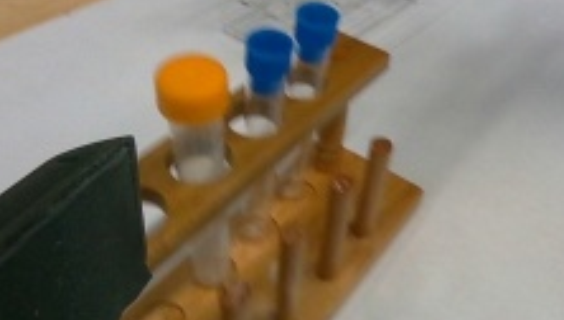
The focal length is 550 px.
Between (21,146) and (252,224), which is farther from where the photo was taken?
(21,146)

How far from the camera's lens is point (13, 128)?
335 millimetres

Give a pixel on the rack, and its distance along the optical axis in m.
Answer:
[301, 204], 0.277 m

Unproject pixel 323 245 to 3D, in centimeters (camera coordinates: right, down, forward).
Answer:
(1.8, 3.5, 23.0)

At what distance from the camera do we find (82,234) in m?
0.07

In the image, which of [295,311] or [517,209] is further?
[517,209]

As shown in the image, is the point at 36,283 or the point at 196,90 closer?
the point at 36,283

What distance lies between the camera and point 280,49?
0.18 metres

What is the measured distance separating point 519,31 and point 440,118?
14.8cm

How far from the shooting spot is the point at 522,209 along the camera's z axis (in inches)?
11.60

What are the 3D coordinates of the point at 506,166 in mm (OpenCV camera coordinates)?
(136, 4, 319)

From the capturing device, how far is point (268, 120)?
0.20m

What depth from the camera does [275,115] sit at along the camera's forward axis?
20.4cm

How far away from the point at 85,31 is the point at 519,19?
1.134 ft

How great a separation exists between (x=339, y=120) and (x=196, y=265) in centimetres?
9.4

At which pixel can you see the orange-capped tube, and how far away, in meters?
(194, 90), 0.160 meters

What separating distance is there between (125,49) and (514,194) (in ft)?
0.90

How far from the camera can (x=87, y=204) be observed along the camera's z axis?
0.247 feet

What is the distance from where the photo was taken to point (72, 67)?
380 millimetres
